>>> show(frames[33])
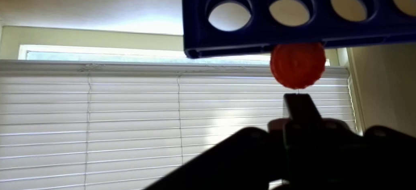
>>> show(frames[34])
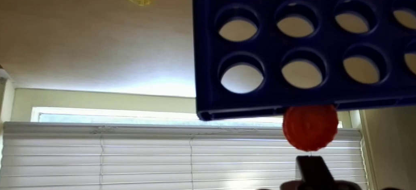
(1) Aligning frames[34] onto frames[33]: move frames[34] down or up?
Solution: up
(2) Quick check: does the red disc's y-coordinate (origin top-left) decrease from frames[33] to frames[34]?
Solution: no
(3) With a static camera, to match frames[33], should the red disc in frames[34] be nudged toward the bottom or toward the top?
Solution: toward the top
